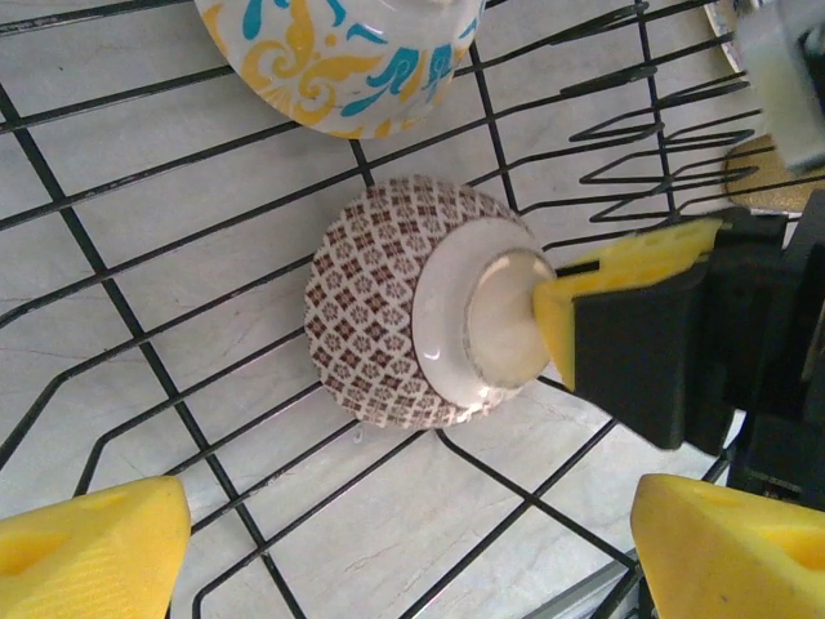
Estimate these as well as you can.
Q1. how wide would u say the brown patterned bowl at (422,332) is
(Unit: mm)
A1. 85 mm

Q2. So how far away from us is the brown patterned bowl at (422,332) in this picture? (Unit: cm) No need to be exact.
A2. 18 cm

